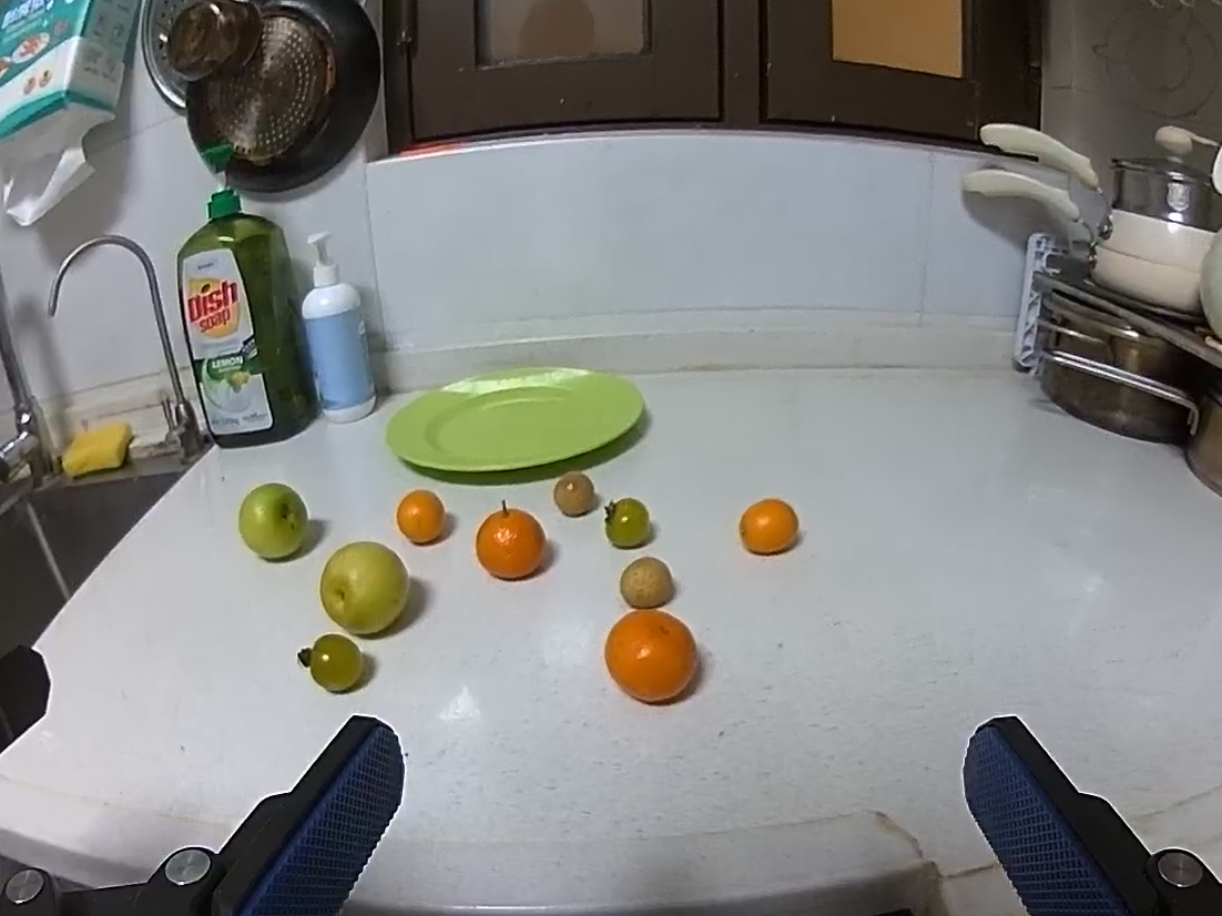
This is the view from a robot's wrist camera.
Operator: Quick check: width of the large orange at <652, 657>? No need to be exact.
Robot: about 4 centimeters
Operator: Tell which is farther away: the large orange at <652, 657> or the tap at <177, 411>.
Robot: the tap
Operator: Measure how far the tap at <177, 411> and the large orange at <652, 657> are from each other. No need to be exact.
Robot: about 62 centimeters
